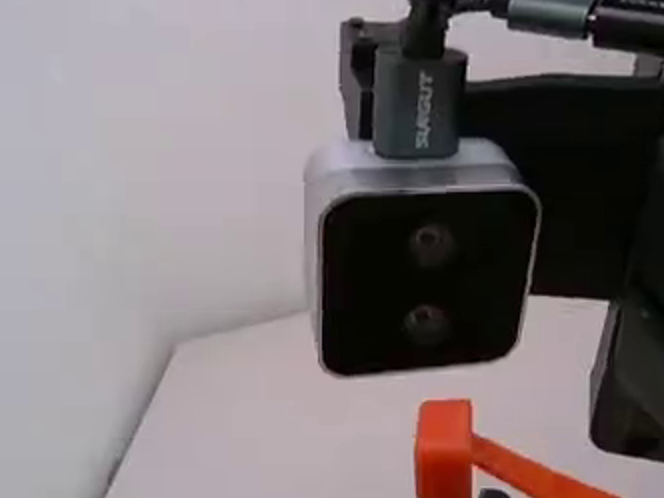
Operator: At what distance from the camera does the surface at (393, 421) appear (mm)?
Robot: 706mm
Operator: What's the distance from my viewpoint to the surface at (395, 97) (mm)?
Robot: 140mm
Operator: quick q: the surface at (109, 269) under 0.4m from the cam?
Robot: No
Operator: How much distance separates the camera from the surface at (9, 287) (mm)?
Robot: 698mm
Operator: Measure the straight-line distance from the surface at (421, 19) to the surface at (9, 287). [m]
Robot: 0.633m
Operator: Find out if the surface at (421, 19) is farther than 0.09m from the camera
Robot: Yes
